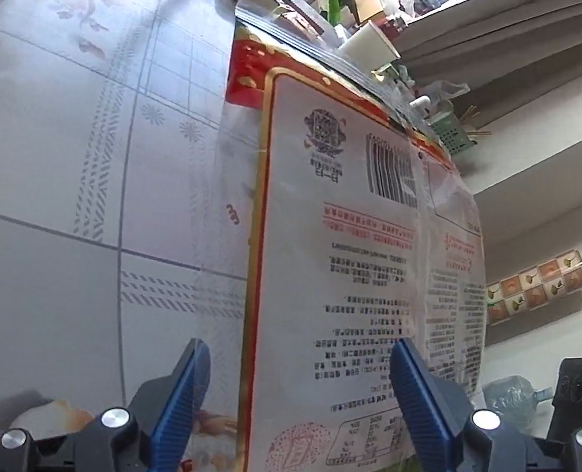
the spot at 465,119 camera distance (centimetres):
127
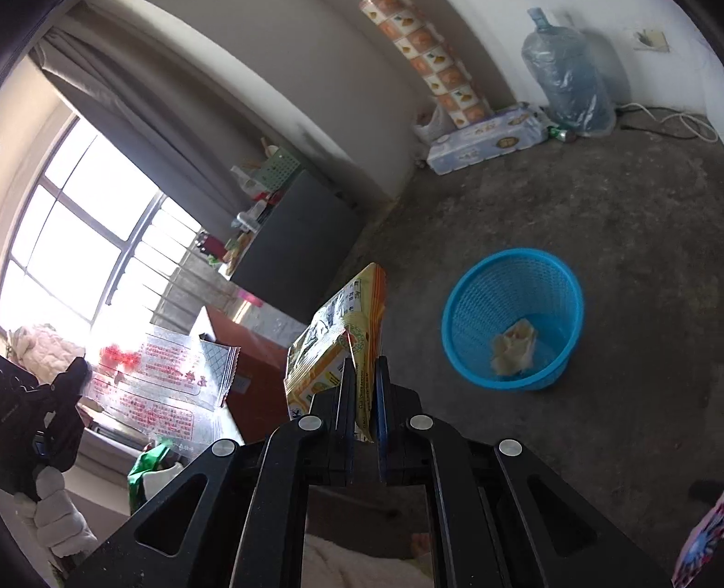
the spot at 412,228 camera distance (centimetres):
108
